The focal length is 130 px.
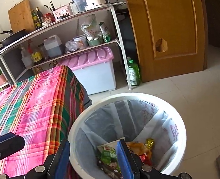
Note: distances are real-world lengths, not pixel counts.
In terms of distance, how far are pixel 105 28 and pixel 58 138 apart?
1.145 metres

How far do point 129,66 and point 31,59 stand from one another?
0.992 meters

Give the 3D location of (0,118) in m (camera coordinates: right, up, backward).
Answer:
(-0.354, -0.081, -0.320)

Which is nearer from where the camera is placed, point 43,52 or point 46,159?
point 46,159

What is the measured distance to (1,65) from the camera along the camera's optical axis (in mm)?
890

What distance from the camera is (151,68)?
1166 millimetres

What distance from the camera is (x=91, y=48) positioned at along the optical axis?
51.26 inches

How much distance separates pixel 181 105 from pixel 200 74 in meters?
0.613

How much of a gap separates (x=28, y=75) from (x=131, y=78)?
108.8 centimetres

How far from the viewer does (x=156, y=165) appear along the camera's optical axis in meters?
0.297

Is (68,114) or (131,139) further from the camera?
(131,139)

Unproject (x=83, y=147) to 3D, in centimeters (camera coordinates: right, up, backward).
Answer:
(-6.0, -13.3, -28.4)

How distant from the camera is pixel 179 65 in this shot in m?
1.173

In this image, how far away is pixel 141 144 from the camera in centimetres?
34.4

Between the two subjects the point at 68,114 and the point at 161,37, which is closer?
the point at 68,114

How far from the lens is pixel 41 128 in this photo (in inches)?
9.57

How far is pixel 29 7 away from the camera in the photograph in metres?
0.997
